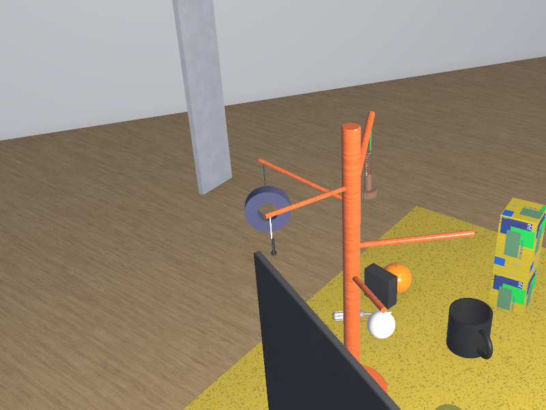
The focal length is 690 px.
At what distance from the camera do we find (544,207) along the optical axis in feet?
4.064

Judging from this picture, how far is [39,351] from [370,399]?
229.1cm

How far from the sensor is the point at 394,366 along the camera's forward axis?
121.0cm

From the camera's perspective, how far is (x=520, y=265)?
1254mm

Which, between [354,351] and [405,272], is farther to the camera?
[405,272]

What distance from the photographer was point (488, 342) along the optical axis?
3.805 feet

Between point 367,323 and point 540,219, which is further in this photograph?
point 540,219

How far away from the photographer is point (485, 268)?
143.0 cm

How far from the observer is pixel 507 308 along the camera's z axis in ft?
4.314

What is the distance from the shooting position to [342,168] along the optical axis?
0.932 meters

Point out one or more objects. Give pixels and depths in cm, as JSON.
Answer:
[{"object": "ball", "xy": [381, 324], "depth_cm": 94.7}, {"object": "box", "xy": [381, 284], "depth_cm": 132.3}]

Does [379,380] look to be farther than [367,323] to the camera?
Yes

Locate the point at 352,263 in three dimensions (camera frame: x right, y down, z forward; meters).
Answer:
(0.117, 0.086, 1.006)

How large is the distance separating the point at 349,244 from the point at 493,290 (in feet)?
1.517

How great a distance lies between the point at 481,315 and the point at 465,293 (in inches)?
5.11

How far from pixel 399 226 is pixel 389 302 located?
295mm

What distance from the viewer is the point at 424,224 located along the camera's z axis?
62.40 inches

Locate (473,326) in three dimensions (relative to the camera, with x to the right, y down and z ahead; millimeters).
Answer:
(345, 209, 1177)
